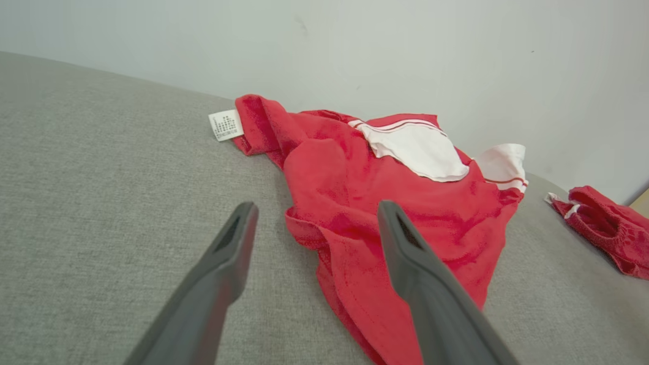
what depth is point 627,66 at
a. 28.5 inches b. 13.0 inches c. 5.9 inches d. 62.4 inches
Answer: a. 28.5 inches
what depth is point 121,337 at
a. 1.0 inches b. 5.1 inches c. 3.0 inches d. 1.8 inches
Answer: b. 5.1 inches
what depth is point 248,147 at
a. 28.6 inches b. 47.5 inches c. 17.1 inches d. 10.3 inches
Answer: d. 10.3 inches
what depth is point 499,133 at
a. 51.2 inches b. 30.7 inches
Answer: b. 30.7 inches
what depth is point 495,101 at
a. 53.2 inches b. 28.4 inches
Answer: b. 28.4 inches
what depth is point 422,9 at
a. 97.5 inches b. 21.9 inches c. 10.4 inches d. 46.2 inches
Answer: b. 21.9 inches
